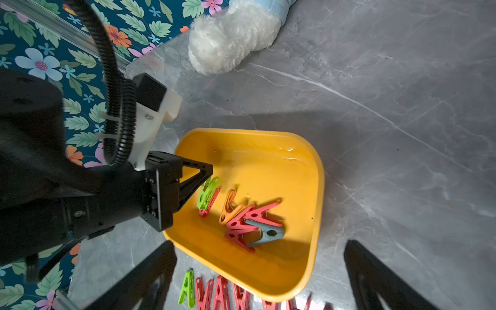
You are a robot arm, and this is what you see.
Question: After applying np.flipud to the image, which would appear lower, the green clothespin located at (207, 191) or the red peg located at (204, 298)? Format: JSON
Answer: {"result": "the green clothespin"}

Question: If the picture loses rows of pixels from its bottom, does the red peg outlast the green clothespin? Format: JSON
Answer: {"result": "no"}

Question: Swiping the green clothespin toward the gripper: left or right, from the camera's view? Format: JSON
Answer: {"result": "right"}

